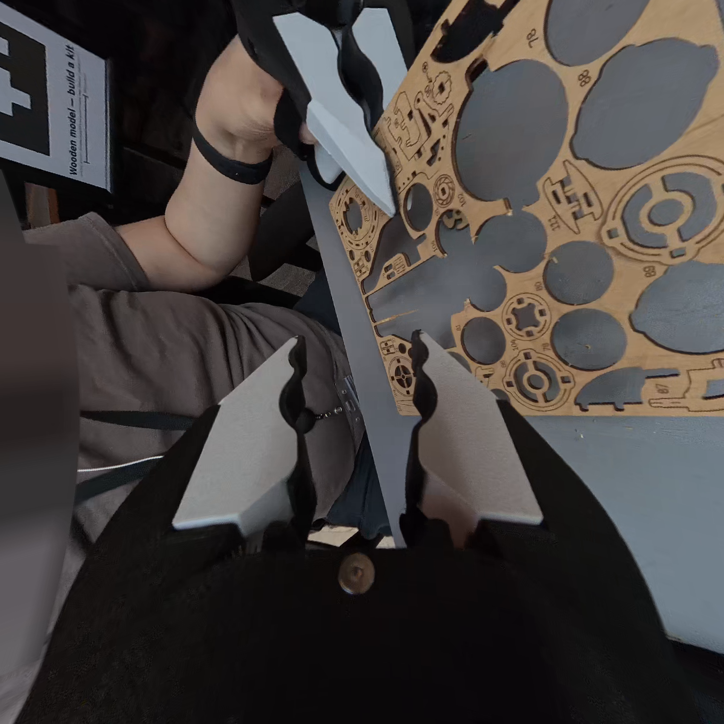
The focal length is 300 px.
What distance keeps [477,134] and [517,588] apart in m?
0.234

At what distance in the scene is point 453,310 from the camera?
205mm

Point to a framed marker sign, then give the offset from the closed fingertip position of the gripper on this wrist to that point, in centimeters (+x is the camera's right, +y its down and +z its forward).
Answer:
(51, 98), offset (-48.0, -39.6, 31.8)

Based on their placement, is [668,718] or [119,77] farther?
[119,77]

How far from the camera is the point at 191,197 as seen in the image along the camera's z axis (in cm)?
31.7

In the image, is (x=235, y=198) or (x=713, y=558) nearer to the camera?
(x=713, y=558)

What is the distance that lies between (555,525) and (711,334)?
140 mm

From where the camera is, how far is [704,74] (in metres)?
0.130

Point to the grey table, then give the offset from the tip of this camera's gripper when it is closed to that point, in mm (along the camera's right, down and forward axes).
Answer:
[649, 505], offset (139, 82, -8)

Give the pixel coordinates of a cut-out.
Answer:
(454,221)

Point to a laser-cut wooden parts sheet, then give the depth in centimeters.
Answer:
(603, 180), 9.9 centimeters

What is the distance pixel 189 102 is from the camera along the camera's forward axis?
2004mm

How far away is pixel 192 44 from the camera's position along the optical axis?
96.0 centimetres

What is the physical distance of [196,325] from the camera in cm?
33.6

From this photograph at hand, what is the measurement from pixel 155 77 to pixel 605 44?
2985mm

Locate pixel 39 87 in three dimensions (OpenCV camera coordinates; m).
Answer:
(-0.489, -0.416, 0.460)

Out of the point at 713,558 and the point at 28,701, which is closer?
the point at 28,701

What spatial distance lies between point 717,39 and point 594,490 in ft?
0.565

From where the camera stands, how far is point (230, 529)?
0.062 m

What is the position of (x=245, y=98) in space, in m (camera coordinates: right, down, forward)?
(-0.077, -0.174, 0.200)

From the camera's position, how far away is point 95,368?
0.885ft
